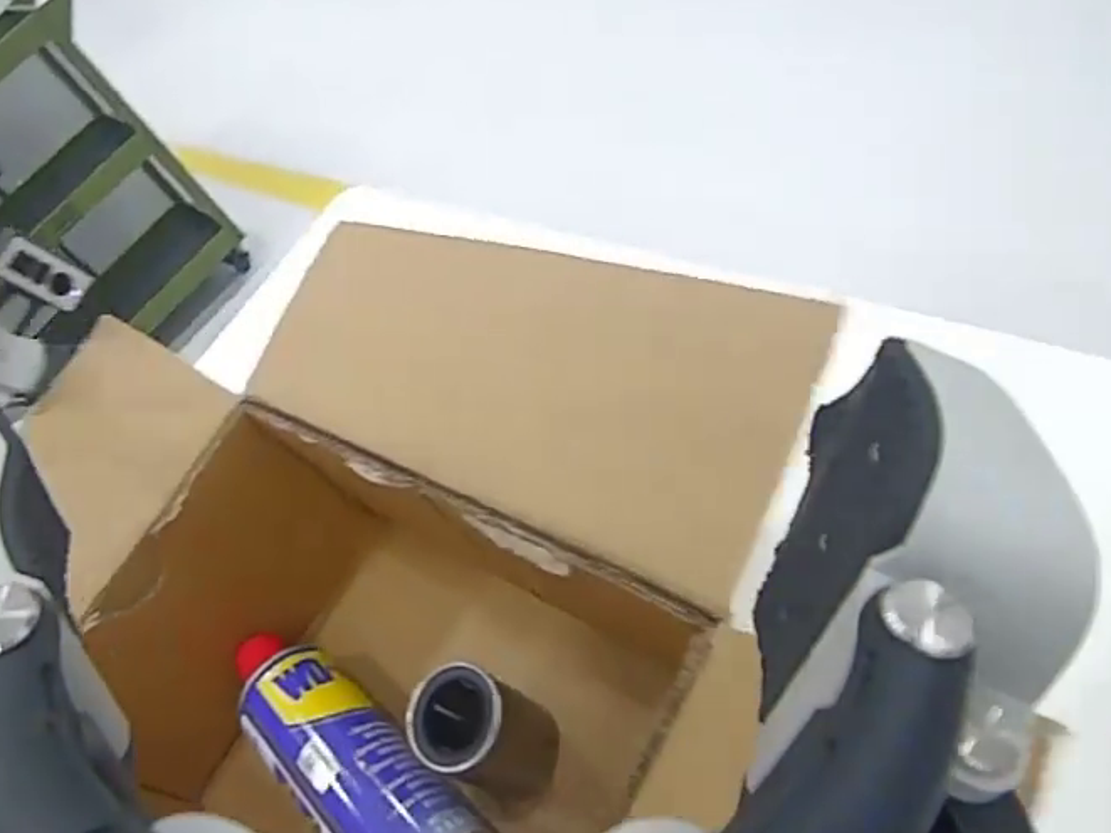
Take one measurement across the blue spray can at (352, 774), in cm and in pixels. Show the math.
Actual size ≈ 5.9 cm
Endpoints: (310, 817), (399, 728)
Size in the image = sqrt((399 - 310)^2 + (817 - 728)^2) = 126 px
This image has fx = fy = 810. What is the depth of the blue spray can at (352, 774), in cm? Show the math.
Distance from the camera = focal length * actual size / size in the image = 810 * 5.9 / 126 = 37.9 cm
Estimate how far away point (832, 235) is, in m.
1.305
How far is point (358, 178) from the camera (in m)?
2.150
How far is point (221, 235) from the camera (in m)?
1.950
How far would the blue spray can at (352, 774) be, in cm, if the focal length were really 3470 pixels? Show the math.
Distance from the camera = focal length * actual size / size in the image = 3470 * 5.9 / 126 = 162.5 cm
